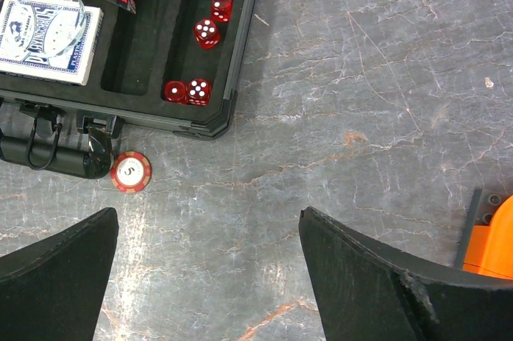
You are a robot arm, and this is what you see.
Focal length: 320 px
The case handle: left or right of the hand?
Left.
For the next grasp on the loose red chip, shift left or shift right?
Left.
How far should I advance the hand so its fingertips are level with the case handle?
4.8 inches.
